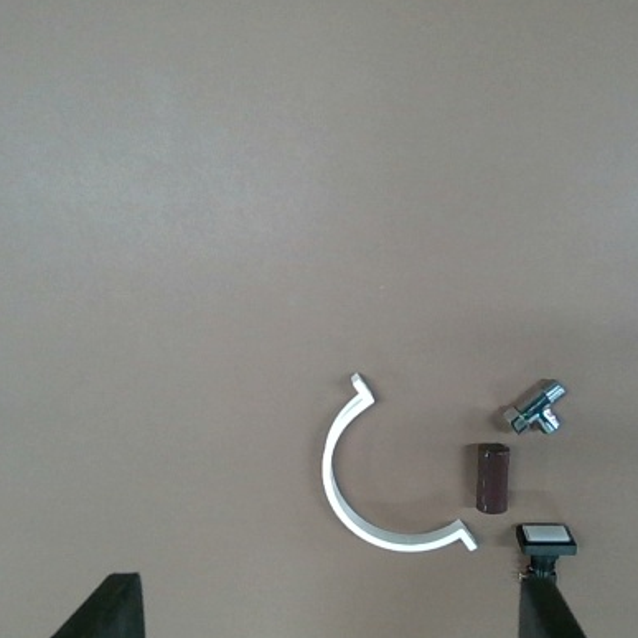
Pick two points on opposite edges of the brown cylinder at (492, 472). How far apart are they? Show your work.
Physical size ~ 6.5 cm
Opposite edges: (492, 444), (492, 513)
Size in the image = 513 - 444 = 69 px
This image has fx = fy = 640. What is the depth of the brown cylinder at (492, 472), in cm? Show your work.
Distance from the camera = focal length * physical size / size in the image = 640 * 6.5 / 69 = 60.3 cm
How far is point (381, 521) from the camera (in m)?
0.622
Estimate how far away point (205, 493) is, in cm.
61.5
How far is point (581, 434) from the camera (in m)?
0.607
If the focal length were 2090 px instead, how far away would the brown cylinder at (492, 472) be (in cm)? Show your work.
Distance from the camera = focal length * physical size / size in the image = 2090 * 6.5 / 69 = 196.9 cm
